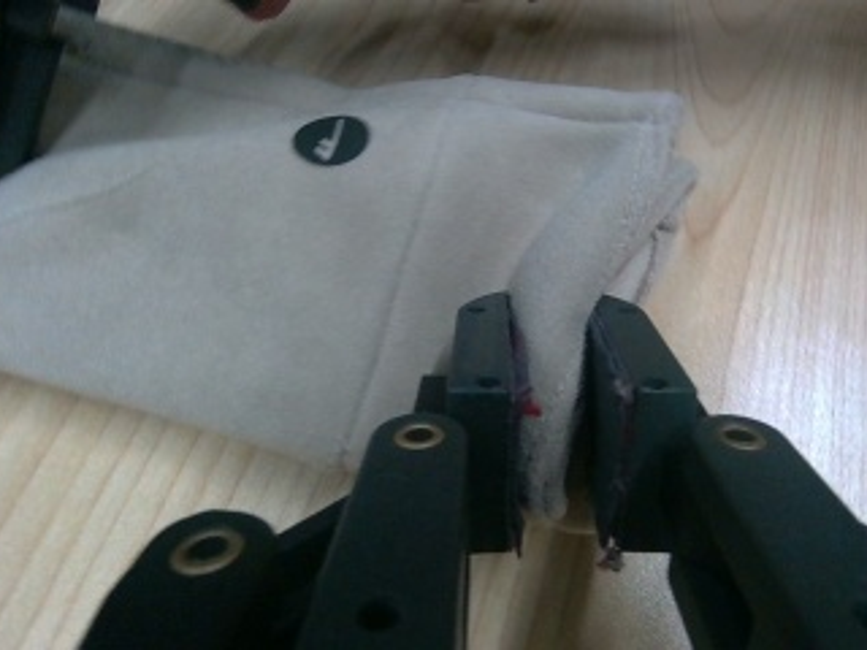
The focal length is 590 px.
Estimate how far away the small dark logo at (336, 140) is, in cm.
14.4
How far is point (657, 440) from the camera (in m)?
0.074
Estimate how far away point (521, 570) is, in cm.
10.1
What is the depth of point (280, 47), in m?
0.182
